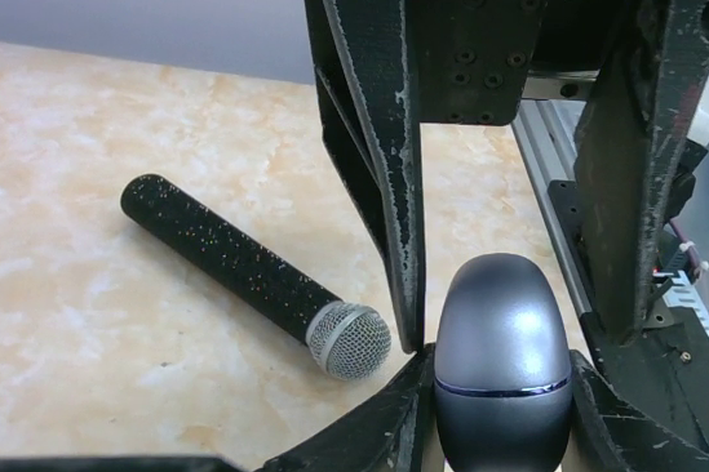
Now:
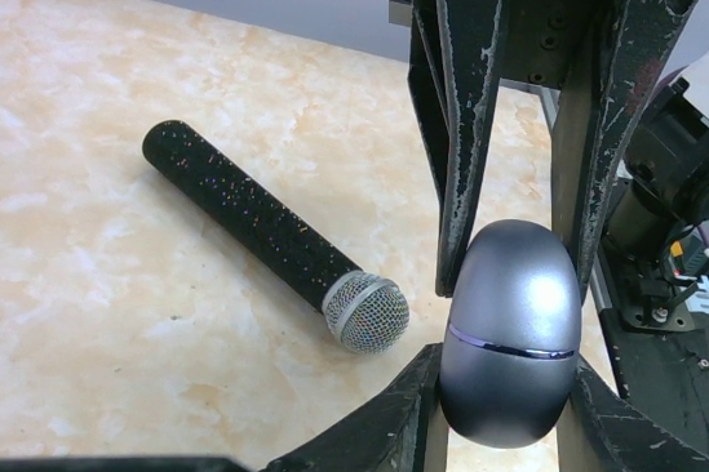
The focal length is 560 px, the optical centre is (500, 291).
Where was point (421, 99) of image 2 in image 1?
moved
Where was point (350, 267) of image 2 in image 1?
[330, 299]
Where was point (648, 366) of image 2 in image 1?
[631, 365]
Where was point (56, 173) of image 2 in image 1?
[39, 236]
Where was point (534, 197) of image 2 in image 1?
[507, 211]
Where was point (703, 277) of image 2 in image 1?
[680, 272]
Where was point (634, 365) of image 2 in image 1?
[618, 365]
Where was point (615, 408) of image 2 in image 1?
on the gripper
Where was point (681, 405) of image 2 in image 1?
[666, 399]
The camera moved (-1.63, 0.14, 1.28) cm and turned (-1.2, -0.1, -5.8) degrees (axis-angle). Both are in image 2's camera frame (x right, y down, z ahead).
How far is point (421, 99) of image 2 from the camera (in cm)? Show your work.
Match in image 1: it moved, so can't triangulate
Estimated depth ≈ 17.0 cm
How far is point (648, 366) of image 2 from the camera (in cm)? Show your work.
Match in image 1: (631, 365)
Lens distortion: small
With the camera's turn undone = (631, 365) rotated by (1.2, 0.1, 5.8) degrees = (624, 366)
Parallax in x = 624 - 648 = -24 px
Pixels from centre = 624 - 500 = 124 px
Depth = (focal length · move right - pixels from centre · move ahead) / parallax = (560 · (-1.63) - 124 · 1.28) / (-24) = (-912.8 - 158.72) / (-24) = -1071.52 / (-24) = 44.6 cm
